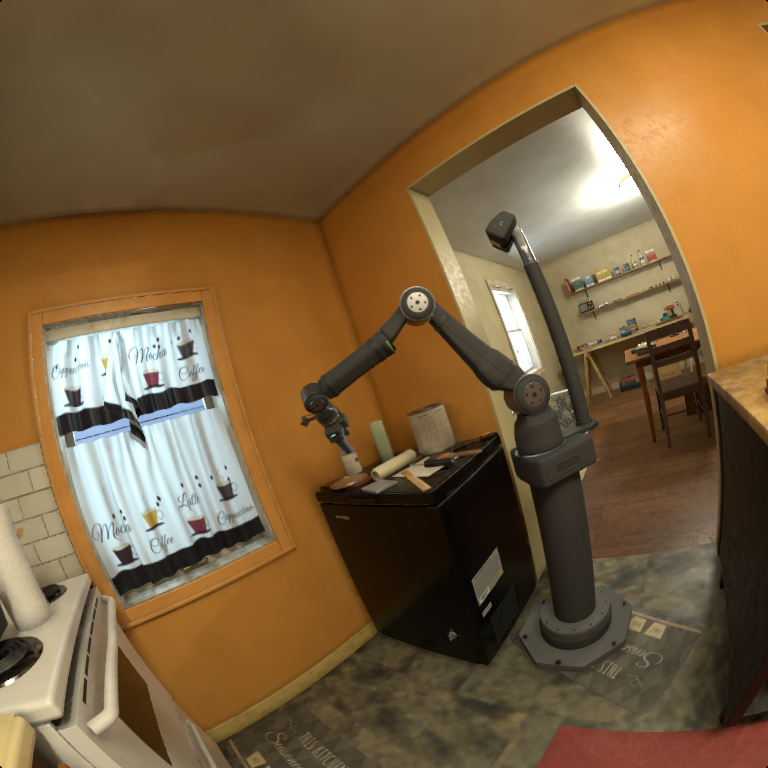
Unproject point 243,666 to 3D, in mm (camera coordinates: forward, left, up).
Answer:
(878, 566, -1139)

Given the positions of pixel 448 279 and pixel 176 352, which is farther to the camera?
pixel 448 279

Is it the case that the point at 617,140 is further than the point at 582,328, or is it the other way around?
the point at 582,328

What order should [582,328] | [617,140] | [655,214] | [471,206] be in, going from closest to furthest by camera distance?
[617,140] → [655,214] → [471,206] → [582,328]

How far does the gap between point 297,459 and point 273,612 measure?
688 mm

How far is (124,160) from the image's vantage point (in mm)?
748

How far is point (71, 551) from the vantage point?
618 mm

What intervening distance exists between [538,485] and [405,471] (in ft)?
1.730

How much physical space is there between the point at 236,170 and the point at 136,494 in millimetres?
1387

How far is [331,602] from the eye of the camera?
1255mm

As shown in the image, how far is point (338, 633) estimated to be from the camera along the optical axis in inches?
47.90

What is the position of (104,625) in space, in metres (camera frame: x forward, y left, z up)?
(0.487, 0.784, -0.678)

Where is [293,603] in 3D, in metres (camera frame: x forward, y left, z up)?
(1.136, 0.385, -0.935)

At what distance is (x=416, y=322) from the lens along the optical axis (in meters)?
0.912

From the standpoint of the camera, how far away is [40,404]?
660mm

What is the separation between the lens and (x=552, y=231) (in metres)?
3.189

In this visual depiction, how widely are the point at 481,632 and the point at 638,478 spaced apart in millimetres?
1688

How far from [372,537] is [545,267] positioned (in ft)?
16.972

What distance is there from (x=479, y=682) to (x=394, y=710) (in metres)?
0.341

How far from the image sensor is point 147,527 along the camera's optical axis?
87.6 centimetres

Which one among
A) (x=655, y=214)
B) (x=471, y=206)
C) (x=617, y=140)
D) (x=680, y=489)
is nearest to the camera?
(x=617, y=140)

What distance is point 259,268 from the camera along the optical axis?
146.6 cm

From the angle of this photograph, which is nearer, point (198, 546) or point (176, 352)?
point (198, 546)
